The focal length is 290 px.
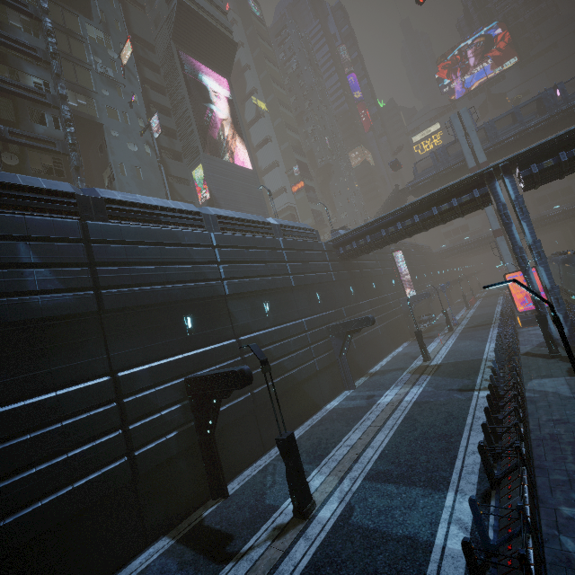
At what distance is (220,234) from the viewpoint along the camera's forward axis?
53.4ft

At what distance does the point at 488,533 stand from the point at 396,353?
23.1m

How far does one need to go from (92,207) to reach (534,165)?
79.5ft

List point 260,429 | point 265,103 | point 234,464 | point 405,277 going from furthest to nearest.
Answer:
point 265,103
point 405,277
point 260,429
point 234,464

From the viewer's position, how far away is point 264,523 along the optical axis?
935cm

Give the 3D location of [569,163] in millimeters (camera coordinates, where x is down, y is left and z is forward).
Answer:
(-7344, -16624, 16969)

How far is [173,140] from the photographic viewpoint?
113 ft

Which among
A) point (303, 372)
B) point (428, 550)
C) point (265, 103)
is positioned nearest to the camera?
point (428, 550)

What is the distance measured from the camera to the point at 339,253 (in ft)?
86.7

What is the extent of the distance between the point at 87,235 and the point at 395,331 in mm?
30386

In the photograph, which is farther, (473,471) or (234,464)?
(234,464)

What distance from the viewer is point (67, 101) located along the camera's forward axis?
24766 millimetres

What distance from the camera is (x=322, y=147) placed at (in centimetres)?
7400

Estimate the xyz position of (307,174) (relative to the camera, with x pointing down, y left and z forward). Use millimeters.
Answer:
(-25517, -4575, 65062)

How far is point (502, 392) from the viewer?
1345cm

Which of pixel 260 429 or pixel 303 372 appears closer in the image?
pixel 260 429

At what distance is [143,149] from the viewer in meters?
29.0

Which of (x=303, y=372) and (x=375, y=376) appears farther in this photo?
(x=375, y=376)

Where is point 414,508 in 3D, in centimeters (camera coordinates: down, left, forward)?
(629, -362, 820)

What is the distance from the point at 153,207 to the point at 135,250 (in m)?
3.03

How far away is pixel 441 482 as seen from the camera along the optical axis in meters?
8.93

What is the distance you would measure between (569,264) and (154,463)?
28947 mm

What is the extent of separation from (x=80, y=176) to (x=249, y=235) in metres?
14.9
